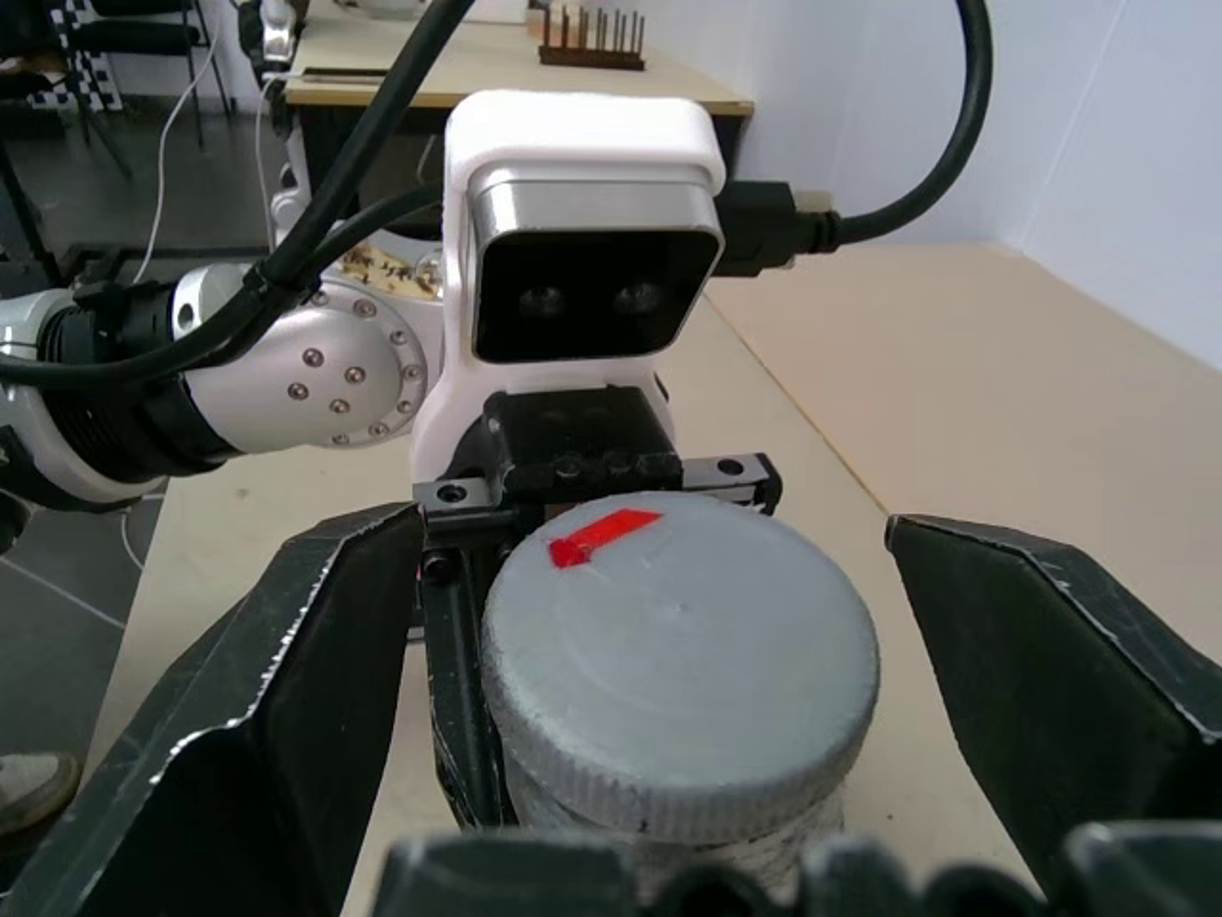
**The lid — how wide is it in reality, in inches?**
1.7 inches, roughly.

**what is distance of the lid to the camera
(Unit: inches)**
Looks like 3.2 inches.

